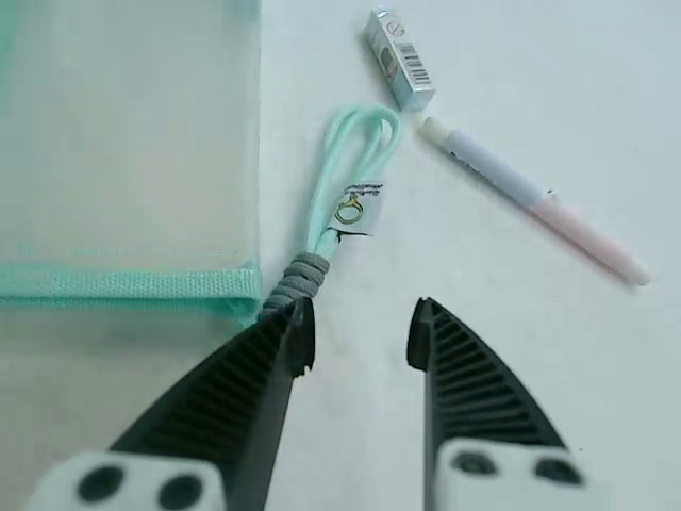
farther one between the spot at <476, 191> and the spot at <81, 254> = The spot at <476, 191>
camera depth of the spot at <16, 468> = 163mm
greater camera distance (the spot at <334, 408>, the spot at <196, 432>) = The spot at <334, 408>
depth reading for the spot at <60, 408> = 174mm
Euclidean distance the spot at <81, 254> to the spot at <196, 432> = 139mm
